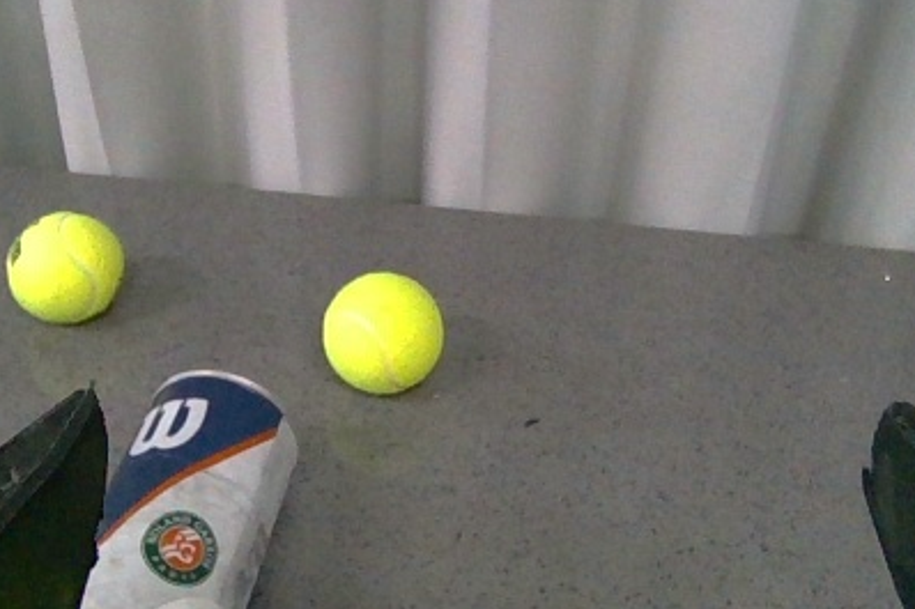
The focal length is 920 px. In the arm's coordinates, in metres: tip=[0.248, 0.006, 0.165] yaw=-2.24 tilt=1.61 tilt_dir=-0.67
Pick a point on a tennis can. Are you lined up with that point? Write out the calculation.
Tennis can: pixel (180, 577)
Spot straight below the gripper: below the image
Gap right in the image ≈ -0.093 m
Gap up in the image ≈ 0.155 m
Image right, in the arm's axes = (cos(yaw), sin(yaw)) = (cos(-2.24), sin(-2.24)) = (-0.620, -0.784)
Image up, in the arm's axes = (-sin(yaw), cos(yaw)) = (0.784, -0.620)
Move = gap right × image right + gap up × image up = -0.093 × (-0.620, -0.784) + 0.155 × (0.784, -0.620) = (0.179, -0.023) m
Target = tip + move = (0.248, 0.006) + (0.179, -0.023) = (0.427, -0.017) m
Distance to move = √(0.179² + (-0.023)²) = 0.180 m
Lined up (within 0.02 m)? 0.180 ≥ 0.02, so no
